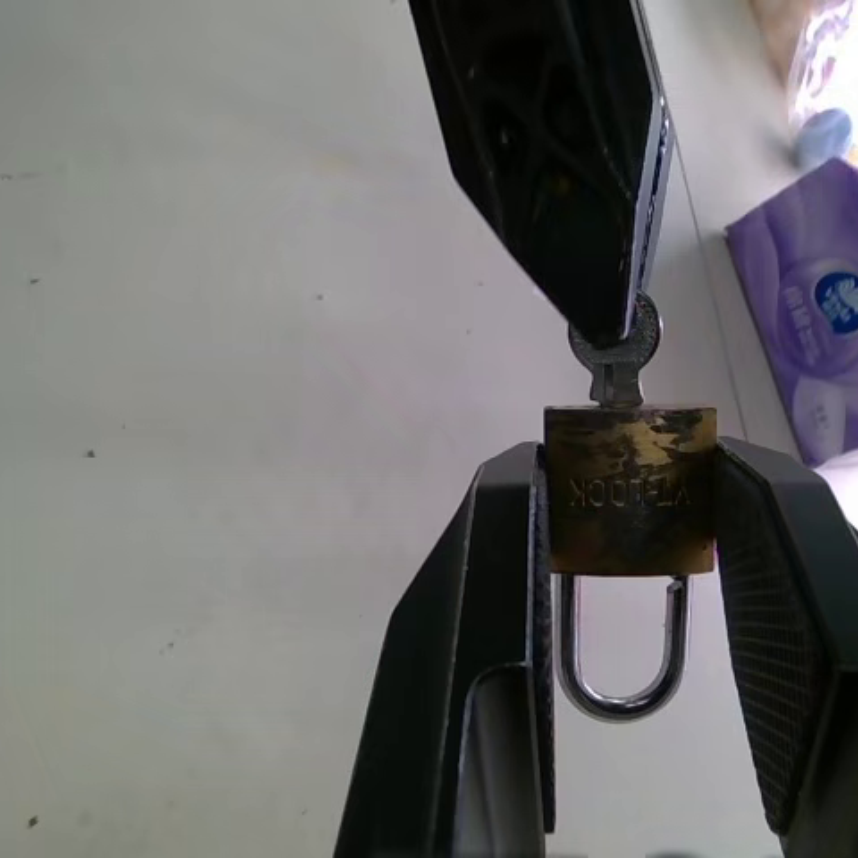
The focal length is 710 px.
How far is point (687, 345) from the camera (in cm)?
28.4
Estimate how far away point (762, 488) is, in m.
0.079
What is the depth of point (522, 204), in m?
0.091
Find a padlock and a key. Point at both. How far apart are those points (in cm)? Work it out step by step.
Padlock: at (628, 469), depth ≈ 9.5 cm
Key: at (615, 365), depth ≈ 10.0 cm
Difference across the image ≈ 1.4 cm
Depth difference = 10.0 - 9.5 = 0.5 cm
Distance = √(difference across the image² + depth difference²) = √(1.4² + 0.5²) = 1.5 cm
